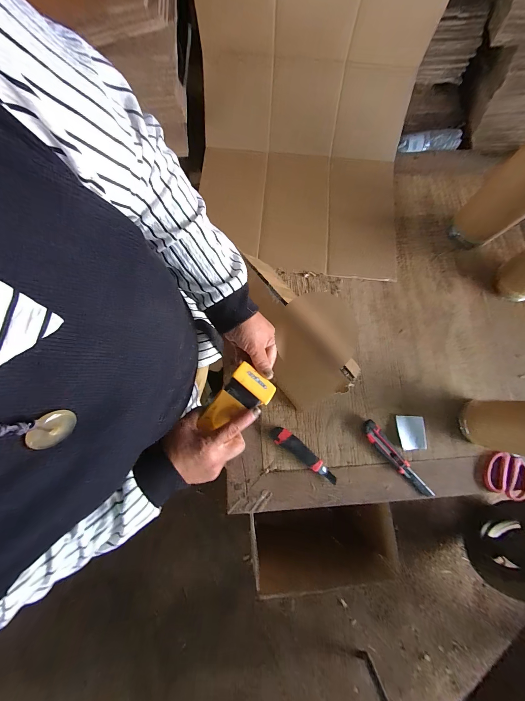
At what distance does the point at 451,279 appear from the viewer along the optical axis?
70.9cm

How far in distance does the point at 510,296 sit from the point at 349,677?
1.524 metres

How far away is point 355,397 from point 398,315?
0.833ft

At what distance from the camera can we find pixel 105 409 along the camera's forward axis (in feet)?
0.678

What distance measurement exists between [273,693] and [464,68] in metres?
2.168

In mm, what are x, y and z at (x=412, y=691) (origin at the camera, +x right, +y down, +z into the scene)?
(561, 1274, 971)

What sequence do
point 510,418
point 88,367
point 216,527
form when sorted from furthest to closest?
point 216,527, point 510,418, point 88,367

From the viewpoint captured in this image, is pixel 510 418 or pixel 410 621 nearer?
pixel 510 418

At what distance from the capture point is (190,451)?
339 mm

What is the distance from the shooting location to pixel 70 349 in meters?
0.166

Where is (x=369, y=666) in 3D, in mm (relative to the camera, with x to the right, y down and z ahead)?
(404, 1195, 983)

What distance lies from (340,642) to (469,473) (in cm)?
100.1

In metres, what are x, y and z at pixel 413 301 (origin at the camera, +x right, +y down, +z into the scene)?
(0.411, -0.133, 0.706)

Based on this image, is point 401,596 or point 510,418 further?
point 401,596

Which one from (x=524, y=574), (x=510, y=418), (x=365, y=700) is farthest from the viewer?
(x=365, y=700)

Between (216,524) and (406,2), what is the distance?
206.5cm

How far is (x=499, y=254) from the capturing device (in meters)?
0.718

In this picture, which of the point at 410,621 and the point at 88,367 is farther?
the point at 410,621

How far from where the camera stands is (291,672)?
1084 mm

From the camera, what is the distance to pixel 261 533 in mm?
1009

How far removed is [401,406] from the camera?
645 mm

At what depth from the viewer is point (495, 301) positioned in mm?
685

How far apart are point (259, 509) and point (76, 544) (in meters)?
0.391
